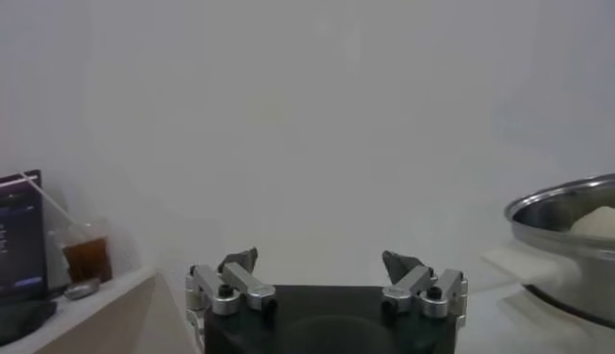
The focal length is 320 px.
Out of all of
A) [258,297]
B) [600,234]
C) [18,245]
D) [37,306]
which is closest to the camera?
[258,297]

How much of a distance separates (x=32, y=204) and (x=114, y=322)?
296 mm

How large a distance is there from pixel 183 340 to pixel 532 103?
2.849 ft

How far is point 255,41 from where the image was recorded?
62.1cm

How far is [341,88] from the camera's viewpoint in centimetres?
62.2

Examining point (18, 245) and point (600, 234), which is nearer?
point (600, 234)

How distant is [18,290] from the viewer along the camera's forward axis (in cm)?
59.7

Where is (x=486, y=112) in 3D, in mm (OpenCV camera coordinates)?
(349, -130, 617)

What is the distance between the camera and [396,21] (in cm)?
61.1

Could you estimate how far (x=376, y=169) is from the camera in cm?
63.1

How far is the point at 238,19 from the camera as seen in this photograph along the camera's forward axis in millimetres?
618

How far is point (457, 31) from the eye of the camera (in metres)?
0.61

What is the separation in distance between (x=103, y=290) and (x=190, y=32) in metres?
0.51

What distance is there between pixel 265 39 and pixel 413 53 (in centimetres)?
29.1

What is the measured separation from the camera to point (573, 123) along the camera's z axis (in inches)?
24.09

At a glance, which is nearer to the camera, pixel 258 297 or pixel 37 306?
pixel 258 297

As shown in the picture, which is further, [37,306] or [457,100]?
[457,100]

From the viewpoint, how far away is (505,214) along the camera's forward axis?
0.38 metres

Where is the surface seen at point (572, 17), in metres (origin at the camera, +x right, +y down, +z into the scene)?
(0.504, -0.307, 0.600)

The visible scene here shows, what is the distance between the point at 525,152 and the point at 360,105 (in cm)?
33.8

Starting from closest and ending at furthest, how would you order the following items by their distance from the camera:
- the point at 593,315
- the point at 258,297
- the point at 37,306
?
1. the point at 258,297
2. the point at 593,315
3. the point at 37,306

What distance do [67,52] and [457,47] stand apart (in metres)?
0.78

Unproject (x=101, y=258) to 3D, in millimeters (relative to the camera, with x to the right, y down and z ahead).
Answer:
(-399, 153, 602)
